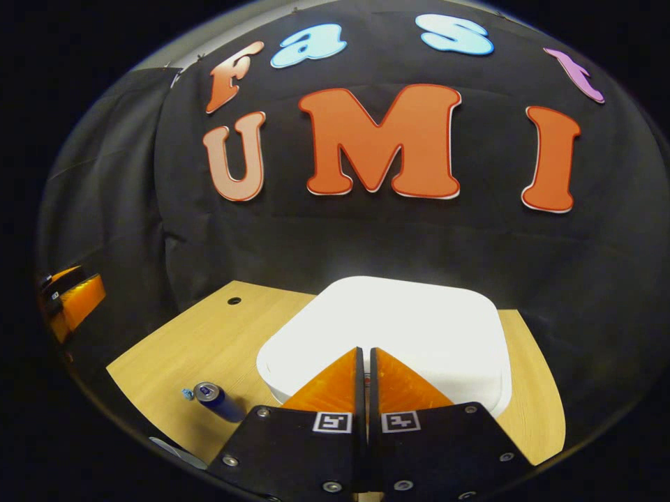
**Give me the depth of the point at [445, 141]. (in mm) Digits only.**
348

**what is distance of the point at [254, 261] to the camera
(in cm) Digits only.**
78.2

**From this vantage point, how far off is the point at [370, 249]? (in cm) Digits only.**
55.7

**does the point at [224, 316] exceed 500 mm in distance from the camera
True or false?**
true

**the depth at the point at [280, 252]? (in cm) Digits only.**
70.1

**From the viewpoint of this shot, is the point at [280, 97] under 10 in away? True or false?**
false

